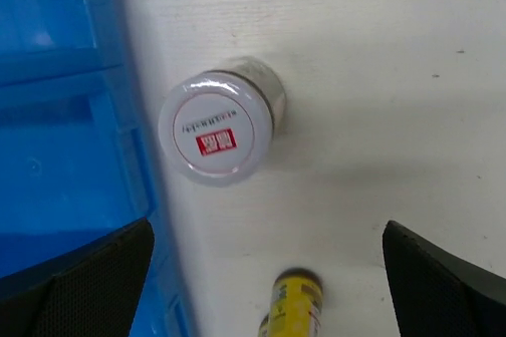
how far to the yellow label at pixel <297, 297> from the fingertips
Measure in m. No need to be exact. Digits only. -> 0.18
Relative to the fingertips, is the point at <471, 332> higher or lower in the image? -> lower
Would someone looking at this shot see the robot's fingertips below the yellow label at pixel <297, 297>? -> no
